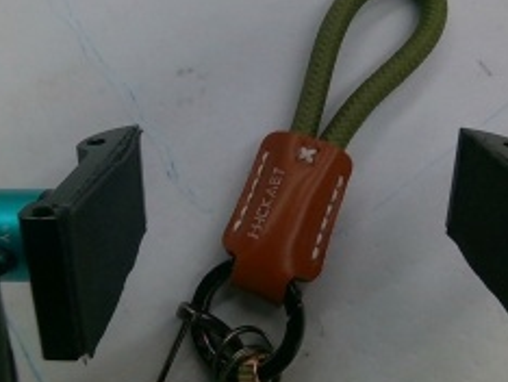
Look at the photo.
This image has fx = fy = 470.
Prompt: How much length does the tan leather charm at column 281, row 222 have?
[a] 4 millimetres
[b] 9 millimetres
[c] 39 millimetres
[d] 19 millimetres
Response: c

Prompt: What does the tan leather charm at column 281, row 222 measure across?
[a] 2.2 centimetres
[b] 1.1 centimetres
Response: a

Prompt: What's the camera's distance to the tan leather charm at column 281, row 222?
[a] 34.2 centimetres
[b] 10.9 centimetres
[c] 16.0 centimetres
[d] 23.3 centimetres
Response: b

